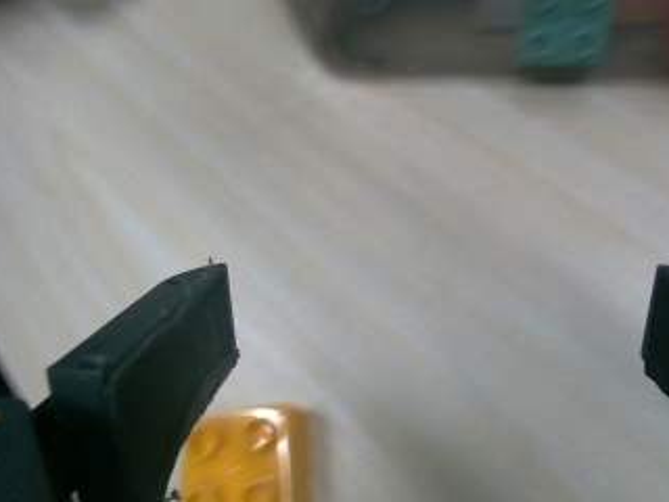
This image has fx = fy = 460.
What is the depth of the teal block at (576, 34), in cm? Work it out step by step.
Physical size ≈ 3.1 cm
Edges: (521, 34), (607, 34)
Size in the image = 607 - 521 = 86 px
Distance from the camera = focal length × physical size / size in the image = 460 × 3.1 / 86 = 16.6 cm
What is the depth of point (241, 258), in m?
0.176
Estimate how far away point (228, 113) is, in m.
0.210
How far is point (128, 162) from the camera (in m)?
0.207
